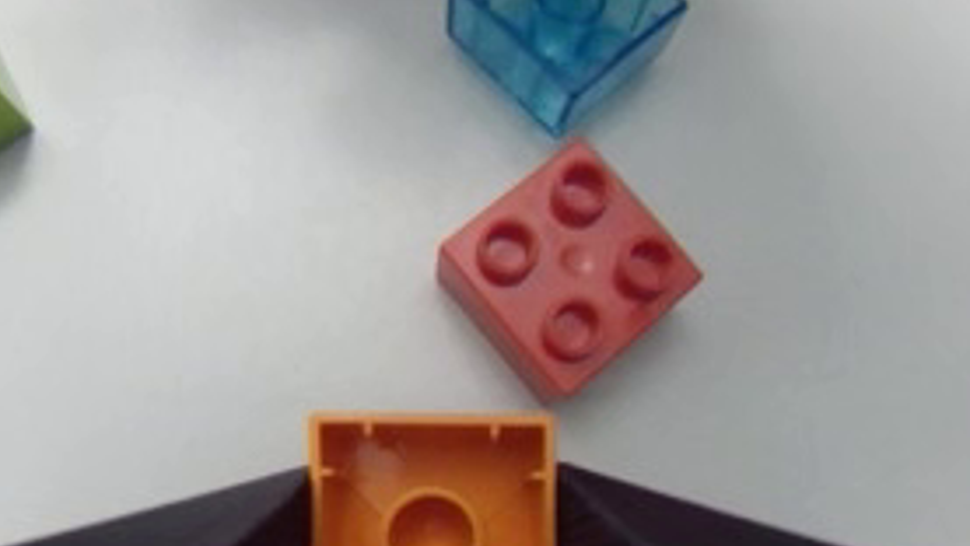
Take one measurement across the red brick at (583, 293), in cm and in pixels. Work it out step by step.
Real size ≈ 3.1 cm
Edges: (502, 196), (628, 346)
Size in pixels = √((628 - 502)² + (346 - 196)²) = 196 px
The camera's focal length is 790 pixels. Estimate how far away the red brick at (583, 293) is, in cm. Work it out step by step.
Distance from the camera = focal length · real size / size in pixels = 790 · 3.1 / 196 = 12.5 cm
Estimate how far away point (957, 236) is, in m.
0.147
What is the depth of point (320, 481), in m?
0.093
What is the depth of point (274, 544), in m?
0.076
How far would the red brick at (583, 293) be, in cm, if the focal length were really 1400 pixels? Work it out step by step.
Distance from the camera = focal length · real size / size in pixels = 1400 · 3.1 / 196 = 22.1 cm
